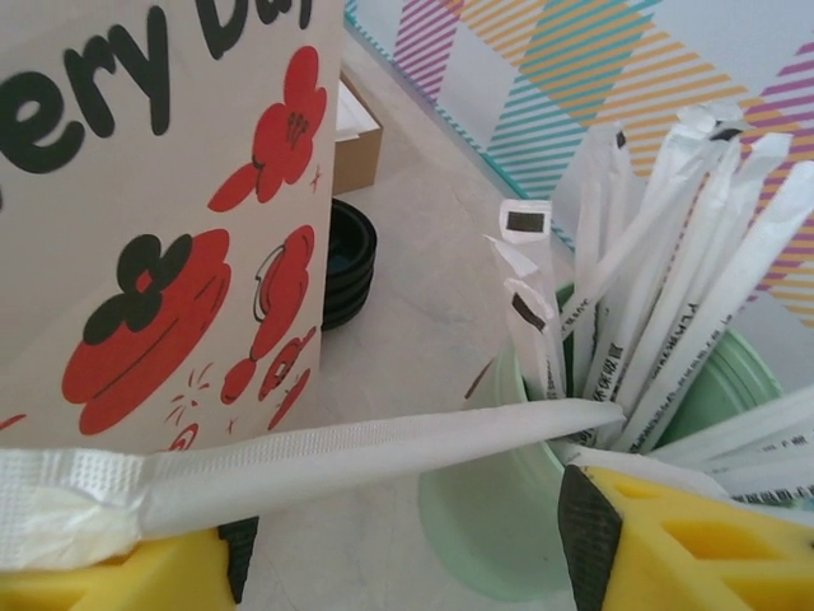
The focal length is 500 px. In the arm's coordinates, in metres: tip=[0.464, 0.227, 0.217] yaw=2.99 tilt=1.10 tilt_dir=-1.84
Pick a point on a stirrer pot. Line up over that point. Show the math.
Stirrer pot: pixel (483, 522)
Going straight down, the gripper lands at: (319, 605)
Gap right in the image ≈ 0.060 m
Gap up in the image ≈ 0.023 m
Image right, in the arm's axes = (cos(yaw), sin(yaw)) = (cos(2.99), sin(2.99)) = (-0.989, 0.151)
Image up, in the arm's axes = (-sin(yaw), cos(yaw)) = (-0.151, -0.989)
Move = gap right × image right + gap up × image up = 0.060 × (-0.989, 0.151) + 0.023 × (-0.151, -0.989) = (-0.063, -0.014) m
New position = tip + move = (0.464, 0.227) + (-0.063, -0.014) = (0.401, 0.213) m
Length of the move = √((-0.063)² + (-0.014)²) = 0.065 m
Already lined up (within 0.02 m)? 0.065 ≥ 0.02, so no
